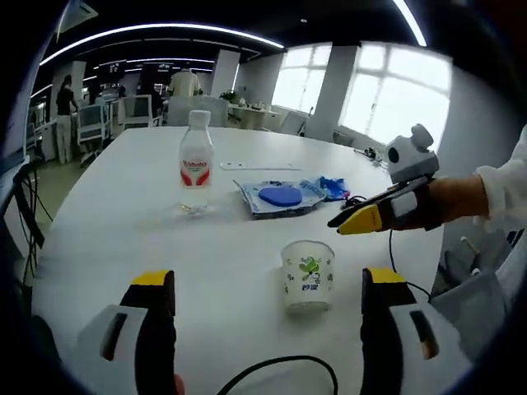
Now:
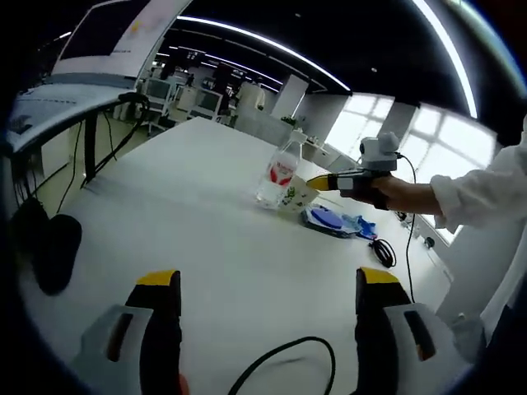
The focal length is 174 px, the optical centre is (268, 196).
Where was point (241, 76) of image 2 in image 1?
[168, 68]
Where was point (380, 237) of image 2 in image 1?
[354, 193]
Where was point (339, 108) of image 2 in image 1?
[277, 67]
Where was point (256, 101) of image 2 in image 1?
[189, 88]
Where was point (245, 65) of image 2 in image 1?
[171, 56]
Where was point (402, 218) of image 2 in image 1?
[372, 157]
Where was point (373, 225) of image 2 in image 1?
[341, 181]
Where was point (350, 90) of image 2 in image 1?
[284, 47]
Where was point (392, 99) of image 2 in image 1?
[330, 44]
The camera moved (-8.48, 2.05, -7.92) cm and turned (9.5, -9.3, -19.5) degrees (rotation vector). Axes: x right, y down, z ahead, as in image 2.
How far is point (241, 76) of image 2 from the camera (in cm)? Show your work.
Match in image 1: (168, 68)
Lens distortion: too large to triangulate
Depth by eye ≈ 277.2 cm
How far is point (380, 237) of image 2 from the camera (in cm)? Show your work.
Match in image 1: (354, 193)
Lens distortion: too large to triangulate
Depth by eye ≈ 57.8 cm
